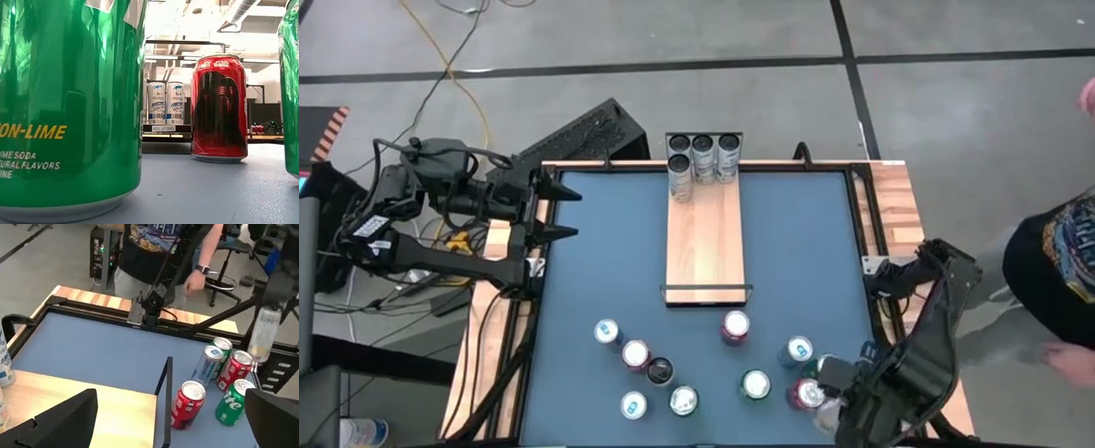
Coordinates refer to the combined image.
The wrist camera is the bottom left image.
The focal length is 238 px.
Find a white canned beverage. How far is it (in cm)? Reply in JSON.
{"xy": [263, 334], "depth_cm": 60.3}
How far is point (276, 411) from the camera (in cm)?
8.3
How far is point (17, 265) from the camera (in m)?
2.60
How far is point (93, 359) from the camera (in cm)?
73.5
